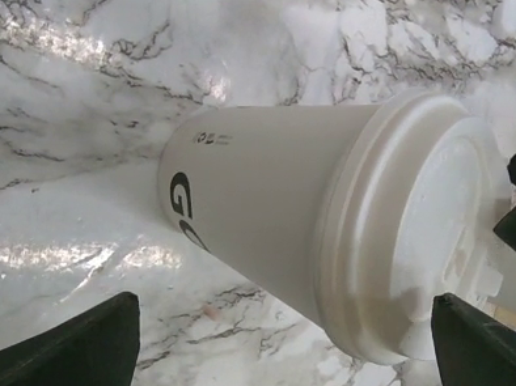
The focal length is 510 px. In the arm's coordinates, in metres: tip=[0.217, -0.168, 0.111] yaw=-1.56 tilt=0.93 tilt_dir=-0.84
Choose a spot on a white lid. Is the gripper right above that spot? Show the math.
White lid: at (422, 194)
Where the gripper would land: (285, 303)
Offset right in the image: about 0.029 m
Offset up in the image: about 0.032 m
Image right, in the arm's axes = (cos(yaw), sin(yaw)) = (cos(-1.56), sin(-1.56)) = (0.011, -1.000)
Image up, in the arm's axes = (-sin(yaw), cos(yaw)) = (1.000, 0.011)
Move = offset right * image right + offset up * image up = 0.029 * (0.011, -1.000) + 0.032 * (1.000, 0.011) = (0.032, -0.029) m
Target = tip + move = (0.217, -0.168) + (0.032, -0.029) = (0.249, -0.197) m
Distance to move = sqrt(0.032^2 + (-0.029)^2) = 0.043 m
Lined up (within 0.02 m)? 0.043 >= 0.02, so no
